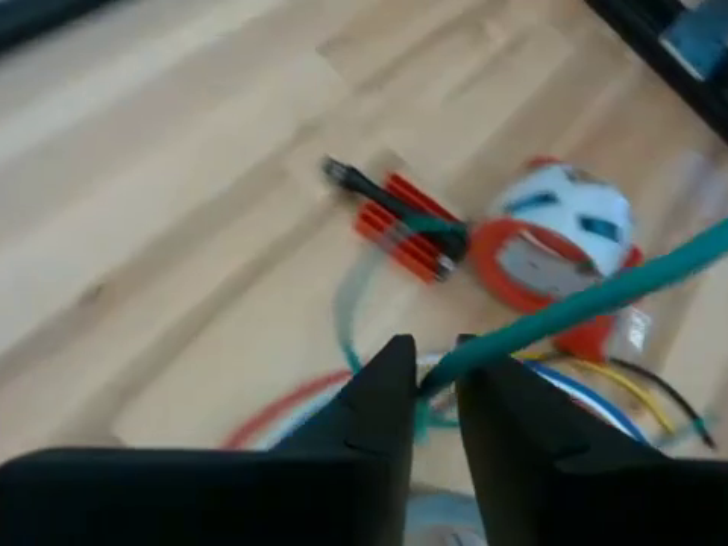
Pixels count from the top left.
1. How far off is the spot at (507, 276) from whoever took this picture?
31.0 cm
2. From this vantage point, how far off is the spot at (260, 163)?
32.0 cm
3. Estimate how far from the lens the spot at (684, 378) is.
35.6 cm
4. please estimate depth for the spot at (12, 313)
25.8 cm
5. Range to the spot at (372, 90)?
36.2 cm
